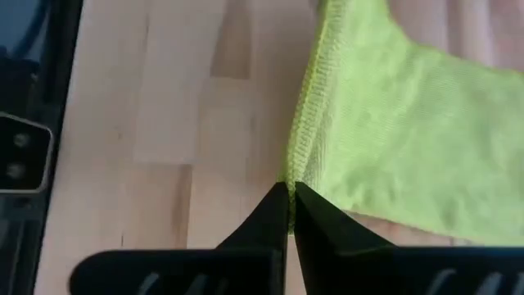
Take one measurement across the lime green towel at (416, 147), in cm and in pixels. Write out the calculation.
Actual size ≈ 15.1 cm
Opposite edges: (398, 222), (441, 52)
Size in pixels = √((441 - 398)² + (222 - 52)²) = 175 px
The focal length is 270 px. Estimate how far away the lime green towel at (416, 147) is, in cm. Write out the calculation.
Distance from the camera = focal length × actual size / size in pixels = 270 × 15.1 / 175 = 23.3 cm
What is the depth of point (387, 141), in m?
0.21
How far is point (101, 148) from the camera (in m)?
0.18
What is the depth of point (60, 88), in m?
0.18
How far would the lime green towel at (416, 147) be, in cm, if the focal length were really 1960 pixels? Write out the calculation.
Distance from the camera = focal length × actual size / size in pixels = 1960 × 15.1 / 175 = 169.1 cm
